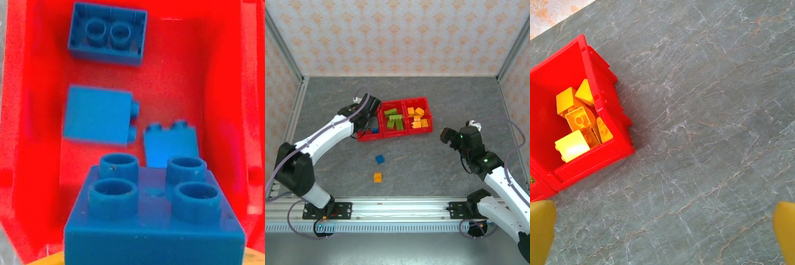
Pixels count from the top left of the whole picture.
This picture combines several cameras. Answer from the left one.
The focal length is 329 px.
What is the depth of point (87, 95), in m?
0.193
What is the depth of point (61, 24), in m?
0.217
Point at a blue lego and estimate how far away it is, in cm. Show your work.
Pixel: (152, 263)
Opposite edges: (64, 245), (244, 245)
Size in pixels = 244 − 64 = 180 px
Actual size ≈ 3.0 cm
Distance from the camera = focal length × actual size ÷ size in pixels = 329 × 3.0 ÷ 180 = 5.5 cm
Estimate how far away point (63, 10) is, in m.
0.211
